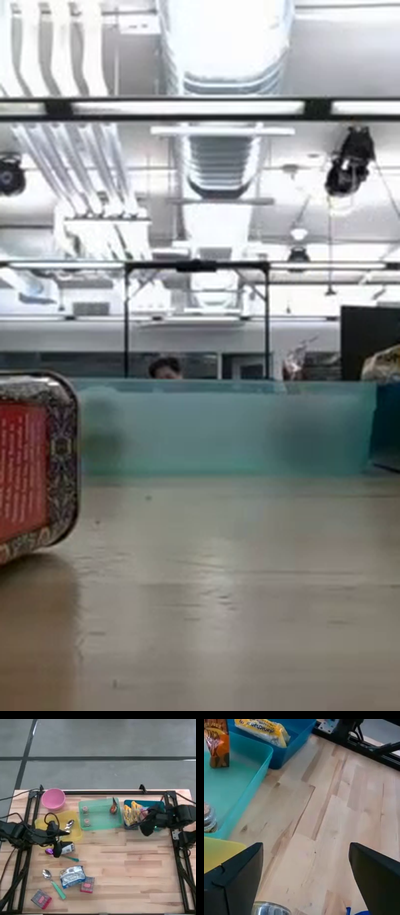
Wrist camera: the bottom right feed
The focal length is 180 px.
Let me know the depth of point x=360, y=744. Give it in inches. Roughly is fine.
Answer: Roughly 25 in from the viewpoint.
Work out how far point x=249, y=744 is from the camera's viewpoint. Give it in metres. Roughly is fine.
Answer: About 0.39 m from the camera.
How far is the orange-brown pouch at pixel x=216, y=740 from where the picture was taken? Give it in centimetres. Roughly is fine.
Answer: Around 35 cm.
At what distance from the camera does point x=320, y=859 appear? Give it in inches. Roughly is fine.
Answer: 13 in.
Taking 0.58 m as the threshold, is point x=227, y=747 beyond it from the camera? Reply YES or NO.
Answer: NO
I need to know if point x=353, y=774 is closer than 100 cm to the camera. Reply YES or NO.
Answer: YES
